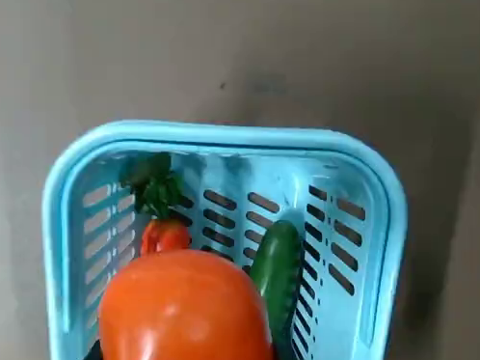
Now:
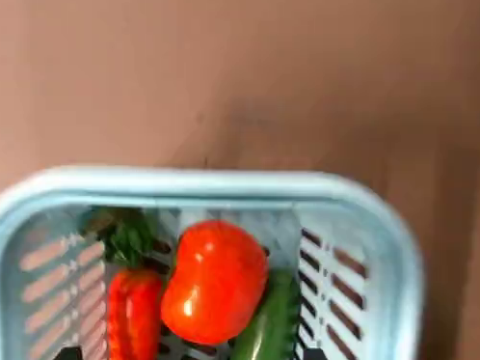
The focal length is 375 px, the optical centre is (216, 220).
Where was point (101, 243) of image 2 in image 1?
[133, 197]
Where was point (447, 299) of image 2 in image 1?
[438, 253]
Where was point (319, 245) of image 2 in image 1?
[325, 199]
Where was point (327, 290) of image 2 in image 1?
[330, 235]
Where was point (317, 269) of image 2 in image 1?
[322, 219]
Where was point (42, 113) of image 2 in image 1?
[82, 79]
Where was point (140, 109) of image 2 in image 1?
[169, 77]
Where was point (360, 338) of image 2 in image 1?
[356, 269]
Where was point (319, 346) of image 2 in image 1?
[321, 284]
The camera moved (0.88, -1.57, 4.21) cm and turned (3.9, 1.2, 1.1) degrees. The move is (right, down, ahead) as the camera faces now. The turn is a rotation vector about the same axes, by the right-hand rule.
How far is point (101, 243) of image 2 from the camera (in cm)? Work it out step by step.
In image 1: (133, 197)
Lens distortion: small
Corrected for the turn = (133, 197) rotated by (-3.9, -1.2, -1.1) degrees = (125, 224)
Disparity in x = 125 - 101 = 24 px
Pixels from centre = 125 - 216 = -91 px
Depth = (focal length * move right - pixels from centre * move ahead) / disparity = (375 * 0.88 - (-91) * 4.21) / 24 = (330 - (-383.11)) / 24 = 713.11 / 24 = 29.7 cm
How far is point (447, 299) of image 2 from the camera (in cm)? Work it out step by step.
In image 1: (438, 253)
Lens distortion: small
Corrected for the turn = (438, 253) rotated by (-3.9, -1.2, -1.1) degrees = (430, 274)
Disparity in y = 274 - 299 = -25 px
Pixels from centre = 274 - 220 = 54 px
Depth = (focal length * move down - pixels from centre * move ahead) / disparity = (375 * (-1.57) - 54 * 4.21) / (-25) = (-588.75 - 227.34) / (-25) = -816.09 / (-25) = 32.6 cm
